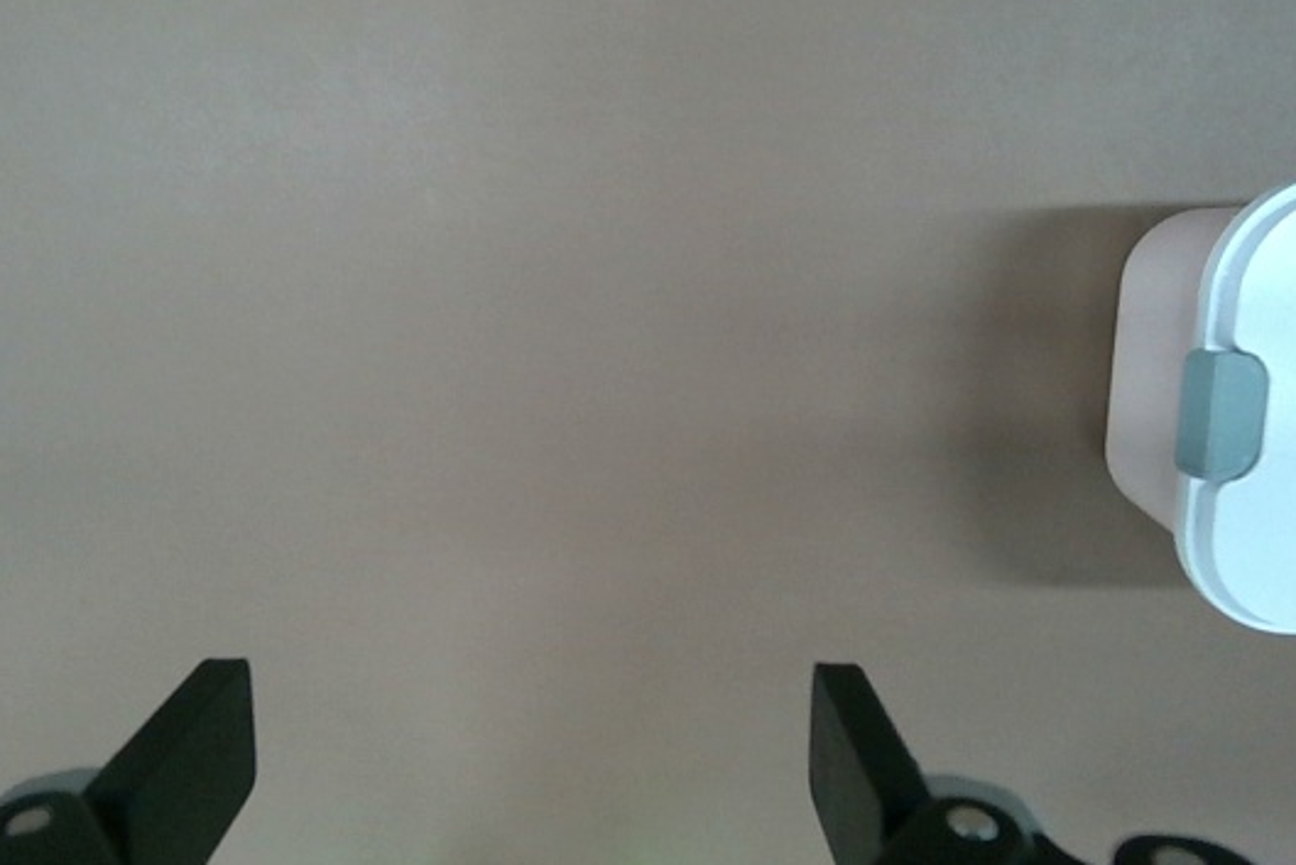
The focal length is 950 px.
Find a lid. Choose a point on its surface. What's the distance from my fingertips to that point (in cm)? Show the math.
Where the fingertips would meet: at (531, 715), depth ≈ 16.4 cm
Lid: at (1272, 444), depth ≈ 47.0 cm
Ahead = object depth − fingertip depth = 47.0 − 16.4 = 30.6 cm
Right of the fingertips ≈ 35.1 cm
Down from the fingertips ≈ -1.8 cm
Total distance = √(ahead² + right² + down²) = √(30.6² + 35.1² + (-1.8)²) = 46.6 cm
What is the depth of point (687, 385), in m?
0.630
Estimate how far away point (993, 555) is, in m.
0.643
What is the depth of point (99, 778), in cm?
11.7
